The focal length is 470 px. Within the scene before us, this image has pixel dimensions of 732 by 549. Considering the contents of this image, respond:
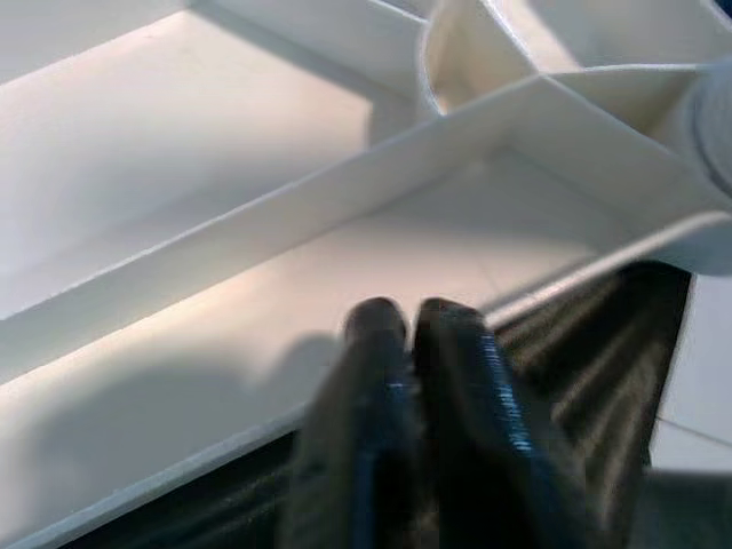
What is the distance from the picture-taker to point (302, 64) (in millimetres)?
191

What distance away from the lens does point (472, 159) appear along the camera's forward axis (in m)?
0.158

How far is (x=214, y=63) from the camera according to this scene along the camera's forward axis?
19.4 centimetres

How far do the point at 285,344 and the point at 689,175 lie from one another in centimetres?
12.4

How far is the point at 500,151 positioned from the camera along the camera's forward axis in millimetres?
160

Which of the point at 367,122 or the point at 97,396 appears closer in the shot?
the point at 97,396

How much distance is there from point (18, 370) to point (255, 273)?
72 millimetres

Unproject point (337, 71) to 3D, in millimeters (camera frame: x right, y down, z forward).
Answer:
(-13, -81, 188)

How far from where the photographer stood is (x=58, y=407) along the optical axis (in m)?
0.131

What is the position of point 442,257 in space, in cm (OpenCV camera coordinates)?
(2.2, -0.4, 14.7)

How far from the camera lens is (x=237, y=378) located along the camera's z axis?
13.2 cm

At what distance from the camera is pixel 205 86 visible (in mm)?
190

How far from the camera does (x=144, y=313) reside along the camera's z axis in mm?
141

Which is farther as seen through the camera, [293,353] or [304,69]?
[304,69]

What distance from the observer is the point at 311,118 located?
18.2cm

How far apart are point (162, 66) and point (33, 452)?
150 mm

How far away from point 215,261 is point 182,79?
0.316 feet

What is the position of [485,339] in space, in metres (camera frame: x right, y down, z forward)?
(0.018, 0.011, 0.075)

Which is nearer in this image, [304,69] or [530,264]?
[530,264]

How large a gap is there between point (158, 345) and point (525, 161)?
0.433ft

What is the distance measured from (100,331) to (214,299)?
1.34 inches
